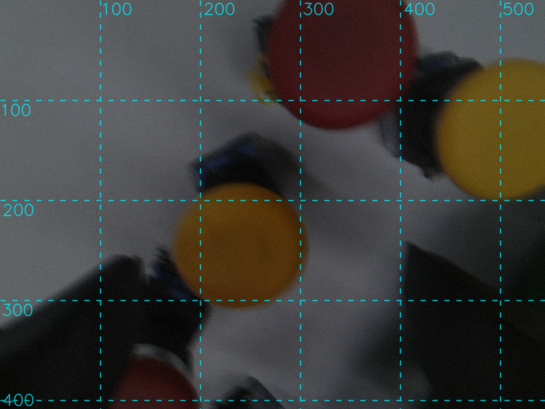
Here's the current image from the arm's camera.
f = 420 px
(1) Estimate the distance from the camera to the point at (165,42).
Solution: 17.1 cm.
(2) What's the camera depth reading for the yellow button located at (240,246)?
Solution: 11.7 cm.
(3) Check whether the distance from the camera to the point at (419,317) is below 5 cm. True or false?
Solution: False.
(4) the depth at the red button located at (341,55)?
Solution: 10.4 cm.
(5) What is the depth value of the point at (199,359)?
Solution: 21.7 cm.
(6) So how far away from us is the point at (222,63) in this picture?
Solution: 17.5 cm.
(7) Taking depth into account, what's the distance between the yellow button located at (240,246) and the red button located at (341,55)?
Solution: 5.7 cm.
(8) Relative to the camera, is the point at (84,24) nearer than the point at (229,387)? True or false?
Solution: True.
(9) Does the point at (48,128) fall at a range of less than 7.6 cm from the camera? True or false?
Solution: False.
